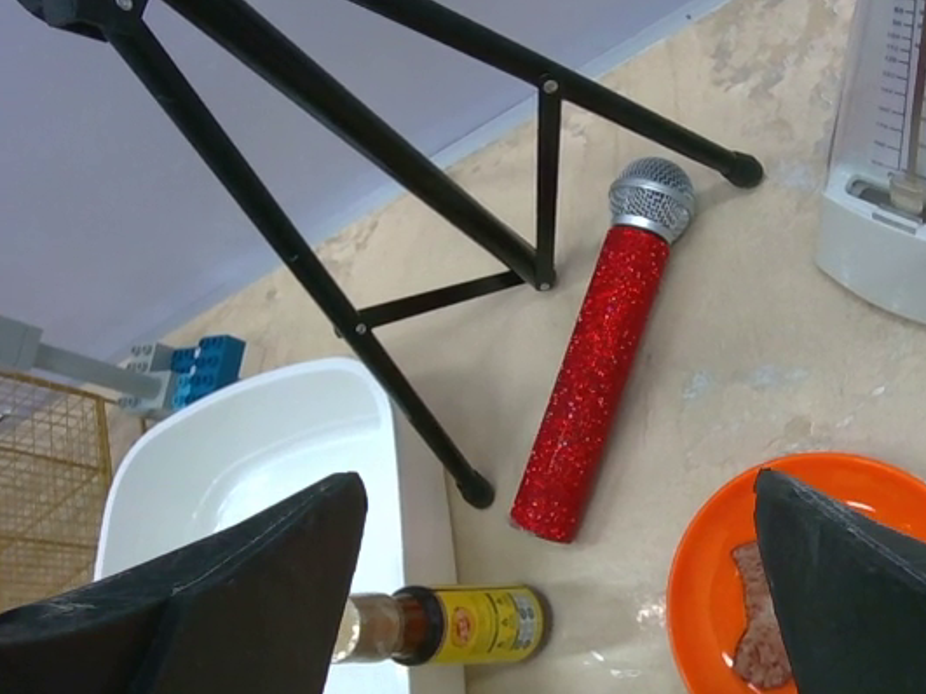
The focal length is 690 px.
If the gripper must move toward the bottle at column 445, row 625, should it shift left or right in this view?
Left

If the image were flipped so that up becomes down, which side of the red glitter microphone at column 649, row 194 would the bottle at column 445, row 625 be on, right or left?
Left

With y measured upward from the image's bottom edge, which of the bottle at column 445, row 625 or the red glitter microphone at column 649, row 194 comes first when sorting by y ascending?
The bottle

